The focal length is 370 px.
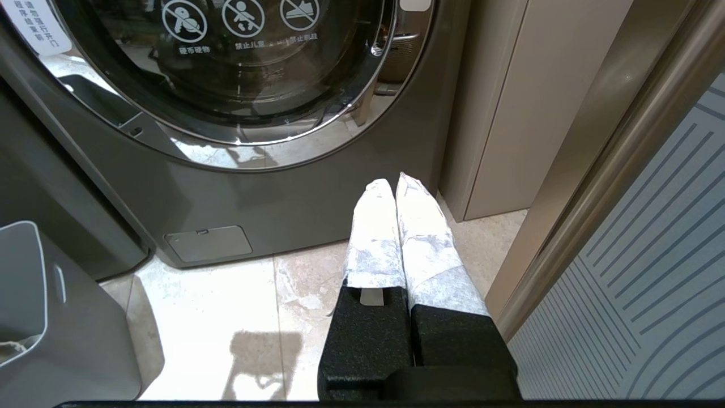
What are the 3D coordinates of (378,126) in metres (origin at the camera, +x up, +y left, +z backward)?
(0.142, -0.024, -0.655)

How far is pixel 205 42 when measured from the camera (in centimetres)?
49.5

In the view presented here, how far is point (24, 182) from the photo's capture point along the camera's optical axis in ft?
2.039

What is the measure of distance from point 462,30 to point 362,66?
171mm

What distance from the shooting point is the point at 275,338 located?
76.6 centimetres

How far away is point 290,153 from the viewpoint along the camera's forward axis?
63.9 cm

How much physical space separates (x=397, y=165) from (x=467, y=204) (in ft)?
0.785

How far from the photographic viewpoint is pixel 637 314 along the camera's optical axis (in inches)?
12.71

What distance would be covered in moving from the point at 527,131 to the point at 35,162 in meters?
0.897

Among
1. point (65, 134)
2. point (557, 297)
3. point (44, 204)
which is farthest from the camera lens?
point (44, 204)

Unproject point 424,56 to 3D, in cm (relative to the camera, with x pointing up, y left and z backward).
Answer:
(23.6, -9.5, -57.6)

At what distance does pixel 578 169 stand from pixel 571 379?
0.280m

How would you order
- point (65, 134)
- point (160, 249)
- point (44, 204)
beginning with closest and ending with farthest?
point (65, 134) < point (44, 204) < point (160, 249)

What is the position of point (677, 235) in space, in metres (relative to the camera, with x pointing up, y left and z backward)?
(-0.022, -0.234, -0.270)

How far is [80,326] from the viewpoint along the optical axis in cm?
57.7

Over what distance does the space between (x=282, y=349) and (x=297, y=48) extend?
577 mm

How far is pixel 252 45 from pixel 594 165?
451 mm

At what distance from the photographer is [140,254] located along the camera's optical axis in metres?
0.850

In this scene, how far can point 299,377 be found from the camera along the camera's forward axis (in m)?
0.715

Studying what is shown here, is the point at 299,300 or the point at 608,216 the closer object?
the point at 608,216

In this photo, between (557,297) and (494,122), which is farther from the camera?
(494,122)

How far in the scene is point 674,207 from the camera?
0.880ft

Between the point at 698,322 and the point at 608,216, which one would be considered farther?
the point at 608,216
